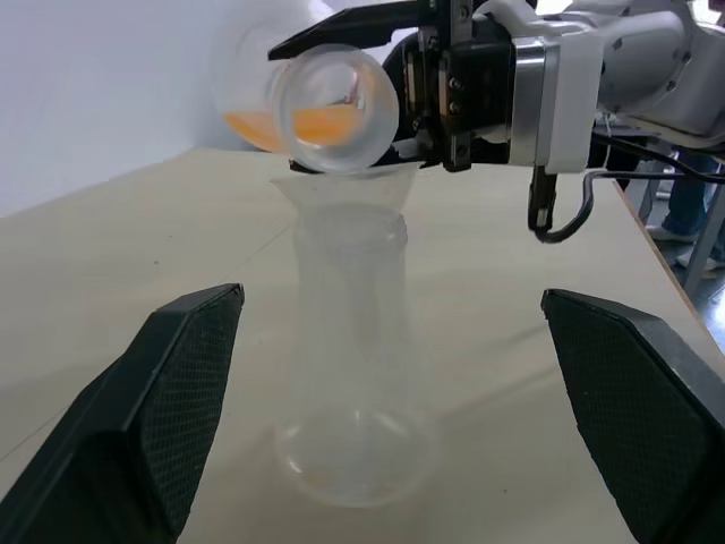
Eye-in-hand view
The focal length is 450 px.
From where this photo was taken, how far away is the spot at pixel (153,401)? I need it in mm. 60 millimetres
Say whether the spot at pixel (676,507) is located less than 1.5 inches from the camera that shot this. nope
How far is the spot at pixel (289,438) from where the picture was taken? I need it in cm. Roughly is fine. 24 centimetres
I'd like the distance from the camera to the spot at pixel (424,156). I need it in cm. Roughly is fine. 21 centimetres
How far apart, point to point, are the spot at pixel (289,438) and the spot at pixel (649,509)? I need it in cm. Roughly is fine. 20 centimetres
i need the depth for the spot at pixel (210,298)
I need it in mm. 85 millimetres
